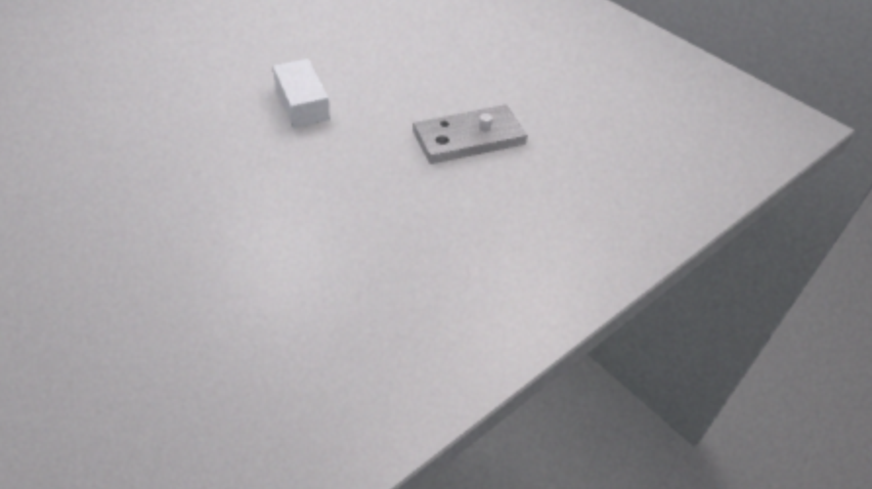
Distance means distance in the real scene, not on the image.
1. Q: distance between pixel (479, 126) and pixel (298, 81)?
19.5 cm
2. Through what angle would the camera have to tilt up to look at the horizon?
49 degrees
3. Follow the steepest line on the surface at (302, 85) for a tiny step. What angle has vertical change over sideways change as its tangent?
0 degrees
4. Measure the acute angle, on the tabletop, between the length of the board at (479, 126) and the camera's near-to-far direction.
67 degrees
